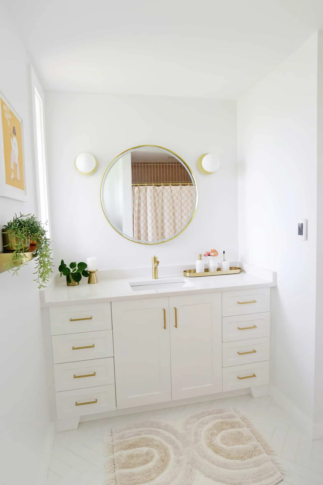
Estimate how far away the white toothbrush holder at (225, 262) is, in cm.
278.1
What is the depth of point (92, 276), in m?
2.53
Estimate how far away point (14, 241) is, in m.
1.25
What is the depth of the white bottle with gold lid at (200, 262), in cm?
272.5
